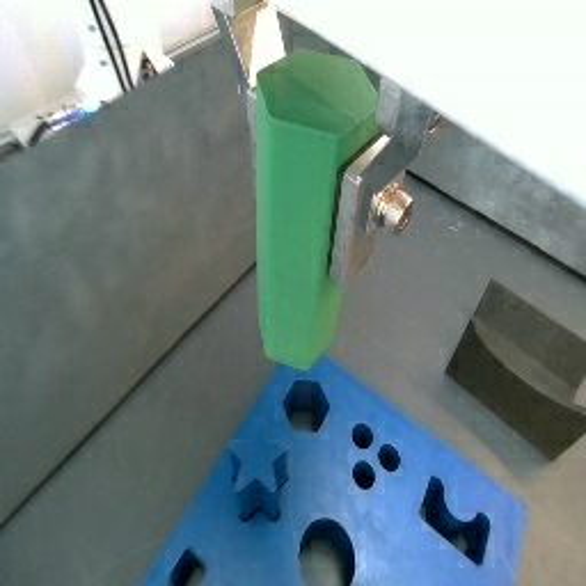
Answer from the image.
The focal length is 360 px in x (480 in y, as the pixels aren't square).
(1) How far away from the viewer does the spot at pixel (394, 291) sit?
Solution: 470 mm.
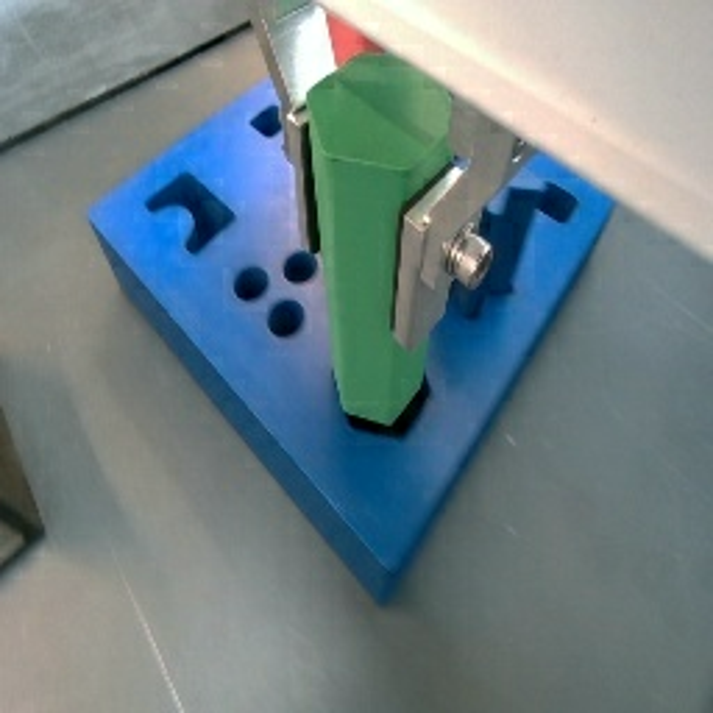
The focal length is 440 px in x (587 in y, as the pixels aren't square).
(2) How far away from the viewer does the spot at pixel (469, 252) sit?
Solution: 114 mm.
